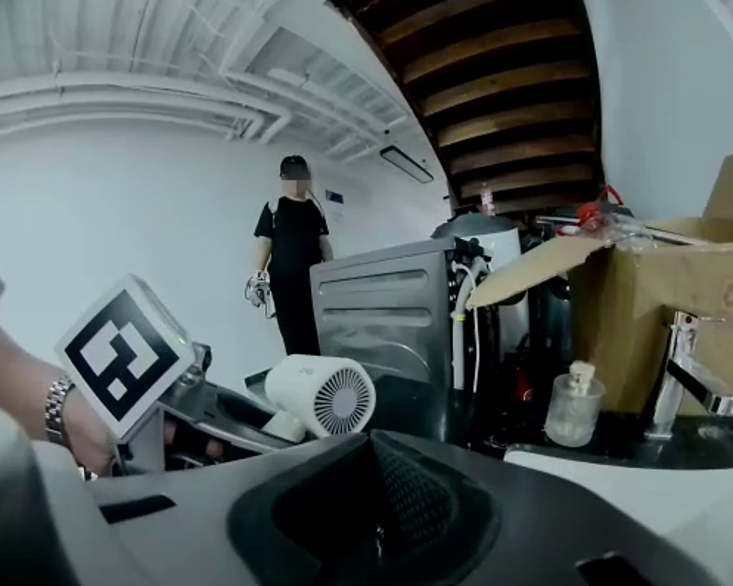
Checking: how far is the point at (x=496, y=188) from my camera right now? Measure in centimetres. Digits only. 174.2
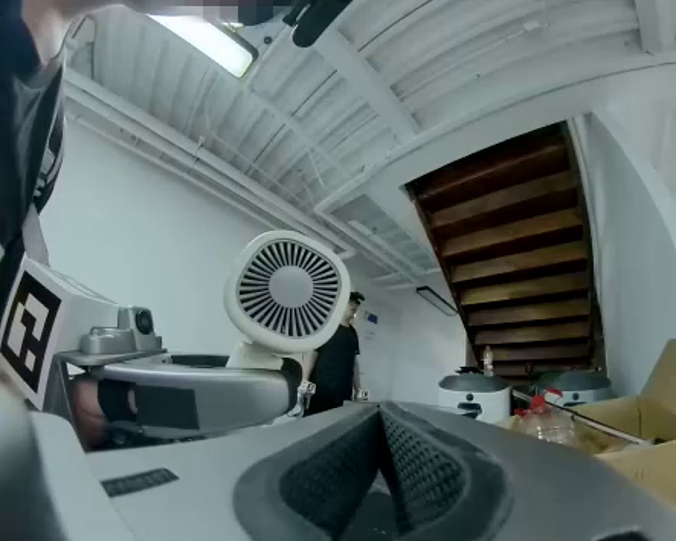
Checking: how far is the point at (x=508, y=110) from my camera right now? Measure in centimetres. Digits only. 91.9
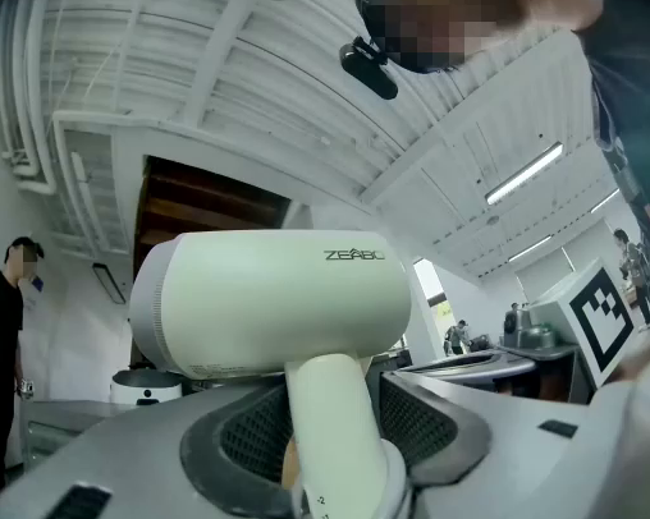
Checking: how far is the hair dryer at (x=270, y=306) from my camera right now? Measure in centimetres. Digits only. 6.9
